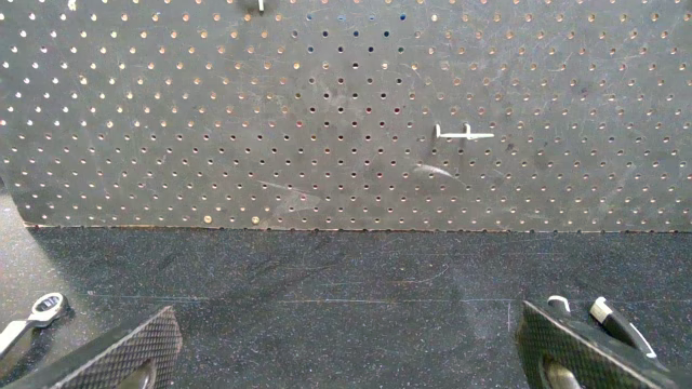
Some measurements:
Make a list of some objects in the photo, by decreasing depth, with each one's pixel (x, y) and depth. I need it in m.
- silver wrench: [50, 307], 0.286 m
- black and white tool: [609, 318], 0.264 m

